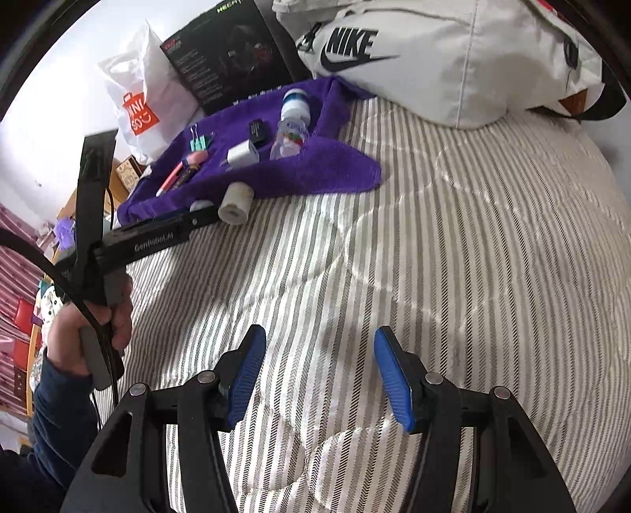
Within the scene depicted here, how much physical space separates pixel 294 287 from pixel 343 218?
0.065 meters

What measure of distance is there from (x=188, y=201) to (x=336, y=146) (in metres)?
0.181

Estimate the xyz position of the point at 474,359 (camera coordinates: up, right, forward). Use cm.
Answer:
(-5.2, 8.8, 11.1)

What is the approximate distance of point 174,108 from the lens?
348 mm

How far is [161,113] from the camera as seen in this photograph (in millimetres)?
332

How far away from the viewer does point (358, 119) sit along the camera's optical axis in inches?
9.75

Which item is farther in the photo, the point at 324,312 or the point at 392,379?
the point at 324,312

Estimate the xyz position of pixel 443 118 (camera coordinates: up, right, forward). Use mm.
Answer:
(153, 125, 191)

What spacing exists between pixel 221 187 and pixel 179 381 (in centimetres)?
18.7

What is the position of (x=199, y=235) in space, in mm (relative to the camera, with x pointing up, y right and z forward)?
(35, -131, 238)

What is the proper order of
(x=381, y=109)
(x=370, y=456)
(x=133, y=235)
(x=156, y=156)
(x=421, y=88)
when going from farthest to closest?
1. (x=156, y=156)
2. (x=381, y=109)
3. (x=421, y=88)
4. (x=133, y=235)
5. (x=370, y=456)

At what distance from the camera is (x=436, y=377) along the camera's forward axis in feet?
0.241

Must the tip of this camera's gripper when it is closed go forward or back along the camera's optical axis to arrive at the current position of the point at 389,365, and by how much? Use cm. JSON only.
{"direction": "back", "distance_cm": 3.9}

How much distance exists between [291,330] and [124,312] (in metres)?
0.155

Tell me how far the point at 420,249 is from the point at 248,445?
6.98 inches

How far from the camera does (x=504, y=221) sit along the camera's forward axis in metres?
0.139

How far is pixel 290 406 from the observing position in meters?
0.133

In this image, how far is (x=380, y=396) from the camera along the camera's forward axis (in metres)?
0.121

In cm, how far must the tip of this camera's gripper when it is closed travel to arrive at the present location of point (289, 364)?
3.7

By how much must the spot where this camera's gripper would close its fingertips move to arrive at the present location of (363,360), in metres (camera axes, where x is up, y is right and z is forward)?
(-0.018, 0.024, 0.004)

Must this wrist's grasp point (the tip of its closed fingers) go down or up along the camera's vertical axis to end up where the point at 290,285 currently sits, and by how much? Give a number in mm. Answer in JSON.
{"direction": "up", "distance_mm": 24}

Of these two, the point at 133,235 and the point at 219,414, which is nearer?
the point at 219,414

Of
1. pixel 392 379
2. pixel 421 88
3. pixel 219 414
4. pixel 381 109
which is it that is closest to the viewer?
pixel 219 414

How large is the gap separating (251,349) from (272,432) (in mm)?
78

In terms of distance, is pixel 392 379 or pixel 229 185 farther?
pixel 229 185

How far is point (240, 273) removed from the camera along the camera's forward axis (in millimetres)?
195

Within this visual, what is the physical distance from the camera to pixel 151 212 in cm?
27.7
